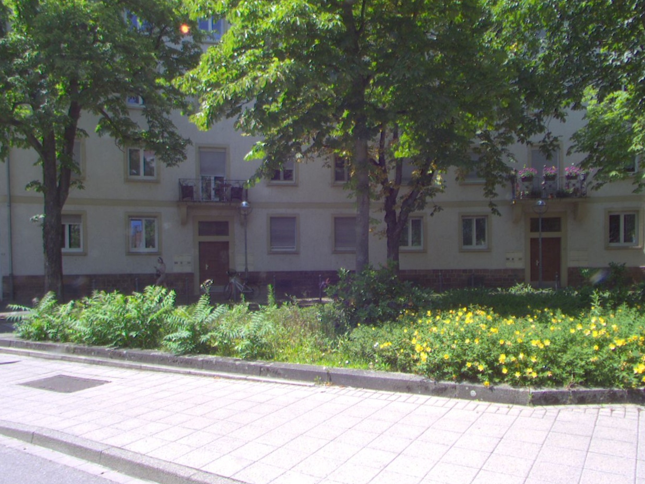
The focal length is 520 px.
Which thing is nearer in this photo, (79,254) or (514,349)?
(514,349)

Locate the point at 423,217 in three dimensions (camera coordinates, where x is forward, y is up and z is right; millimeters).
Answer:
(24539, 1102, 4723)

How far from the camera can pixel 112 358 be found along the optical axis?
7931 mm

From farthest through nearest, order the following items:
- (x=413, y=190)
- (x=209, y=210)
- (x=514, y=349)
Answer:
(x=209, y=210)
(x=413, y=190)
(x=514, y=349)

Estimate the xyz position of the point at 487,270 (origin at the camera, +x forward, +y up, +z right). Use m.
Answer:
(24.15, -1.31, 7.70)

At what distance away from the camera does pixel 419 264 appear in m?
24.4

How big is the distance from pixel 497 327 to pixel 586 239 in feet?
65.4

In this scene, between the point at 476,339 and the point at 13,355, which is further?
the point at 13,355

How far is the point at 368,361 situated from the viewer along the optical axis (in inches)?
248

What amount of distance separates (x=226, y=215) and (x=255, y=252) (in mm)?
2062

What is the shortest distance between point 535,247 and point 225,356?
20.4m

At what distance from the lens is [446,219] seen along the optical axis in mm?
24462

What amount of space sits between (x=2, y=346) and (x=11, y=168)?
13.5 m

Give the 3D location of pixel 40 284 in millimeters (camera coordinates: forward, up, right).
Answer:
(20771, -1679, -11432)

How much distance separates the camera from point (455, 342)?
5524 millimetres

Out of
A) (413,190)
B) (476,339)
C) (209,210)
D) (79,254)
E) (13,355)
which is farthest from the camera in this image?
(209,210)

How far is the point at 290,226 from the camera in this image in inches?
954

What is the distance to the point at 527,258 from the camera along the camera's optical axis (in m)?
23.9

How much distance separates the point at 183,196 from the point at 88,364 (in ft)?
51.3

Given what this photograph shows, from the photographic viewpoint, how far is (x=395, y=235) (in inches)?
824

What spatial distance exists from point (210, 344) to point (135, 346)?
140 cm

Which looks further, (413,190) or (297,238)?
(297,238)

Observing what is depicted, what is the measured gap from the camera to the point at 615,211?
2324 cm
